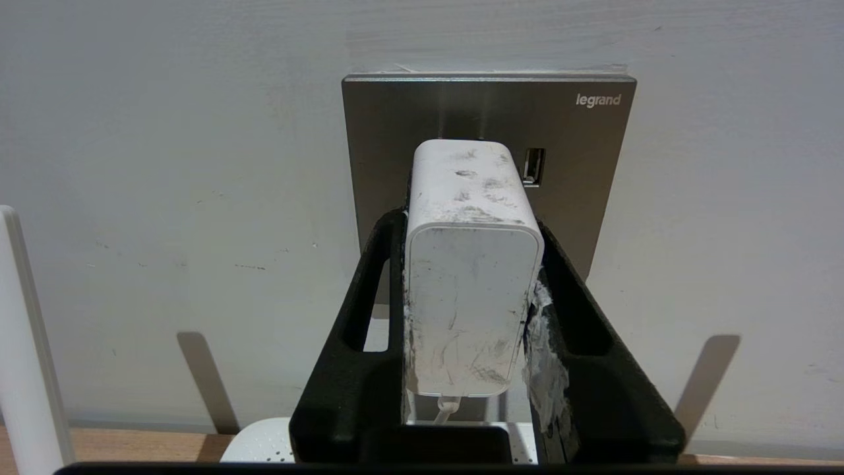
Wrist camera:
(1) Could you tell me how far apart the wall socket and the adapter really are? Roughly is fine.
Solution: about 0.06 m
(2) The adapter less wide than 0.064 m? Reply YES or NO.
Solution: YES
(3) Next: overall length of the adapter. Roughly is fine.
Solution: about 0.07 m
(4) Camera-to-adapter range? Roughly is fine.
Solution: about 0.10 m
